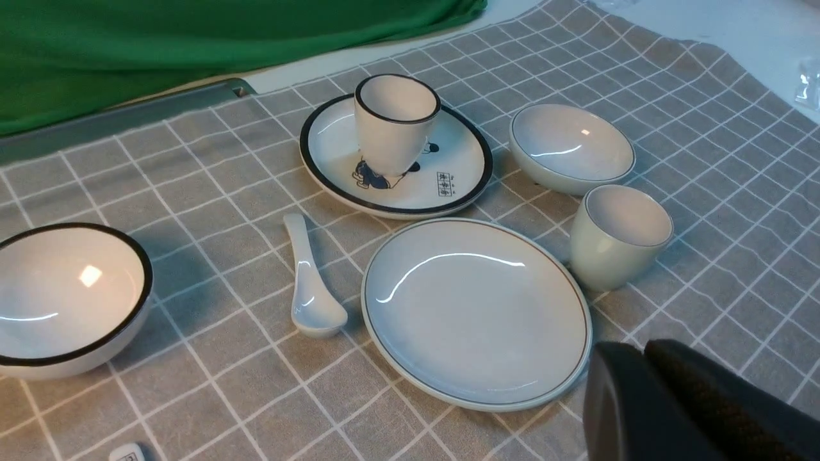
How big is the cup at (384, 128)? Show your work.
True size ≈ 9.0 cm
Edge pixels: (369, 167), (407, 76)
Size in the image = √((407 - 369)² + (167 - 76)²) = 99 px
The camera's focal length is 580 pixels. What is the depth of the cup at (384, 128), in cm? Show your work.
Depth = focal length × true size / size in the image = 580 × 9.0 / 99 = 52.7 cm
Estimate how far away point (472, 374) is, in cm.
42.2
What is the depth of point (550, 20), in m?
0.861
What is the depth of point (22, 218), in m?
0.462
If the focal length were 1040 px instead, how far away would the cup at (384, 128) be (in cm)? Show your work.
Depth = focal length × true size / size in the image = 1040 × 9.0 / 99 = 94.5 cm
